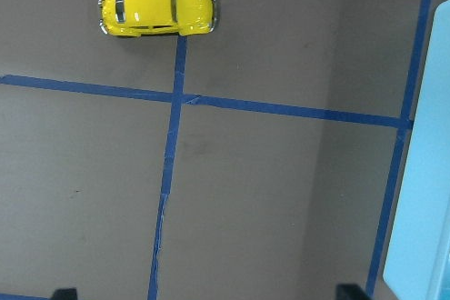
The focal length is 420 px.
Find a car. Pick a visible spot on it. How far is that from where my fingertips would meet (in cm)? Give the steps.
Where the fingertips would meet: at (204, 297), depth: about 16.0 cm
Car: at (184, 10), depth: about 38.7 cm
Ahead = object depth - fingertip depth = 38.7 - 16.0 = 22.7 cm
Right of the fingertips: about -0.4 cm
Down from the fingertips: about -17.9 cm
Total distance = sqrt(ahead^2 + right^2 + down^2) = sqrt(22.7^2 + (-0.4)^2 + (-17.9)^2) = 28.9 cm
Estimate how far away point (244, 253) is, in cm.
45.9
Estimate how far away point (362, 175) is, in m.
0.448
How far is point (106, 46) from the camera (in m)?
0.424
